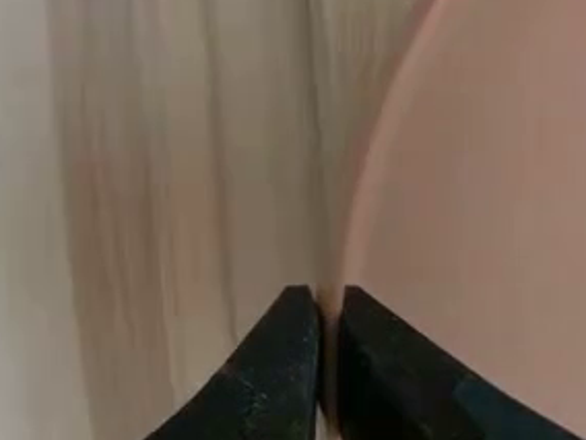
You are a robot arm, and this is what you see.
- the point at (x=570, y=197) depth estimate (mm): 134
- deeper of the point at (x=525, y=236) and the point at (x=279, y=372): point at (x=525, y=236)
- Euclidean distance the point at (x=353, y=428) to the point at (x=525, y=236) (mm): 64
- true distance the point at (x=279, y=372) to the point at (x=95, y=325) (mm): 150
